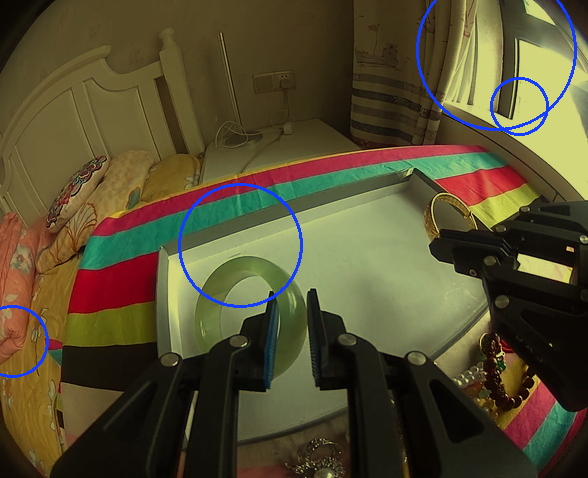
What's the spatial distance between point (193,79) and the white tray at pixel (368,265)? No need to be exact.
0.94 m
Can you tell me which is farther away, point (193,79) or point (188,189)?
point (193,79)
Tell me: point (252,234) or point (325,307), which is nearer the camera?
point (325,307)
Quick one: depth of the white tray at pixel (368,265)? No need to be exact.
0.19 m
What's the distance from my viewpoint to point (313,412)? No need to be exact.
0.11 m
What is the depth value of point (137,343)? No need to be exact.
0.15 m
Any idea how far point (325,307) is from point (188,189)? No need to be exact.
0.26 m
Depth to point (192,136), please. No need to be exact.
0.79 m
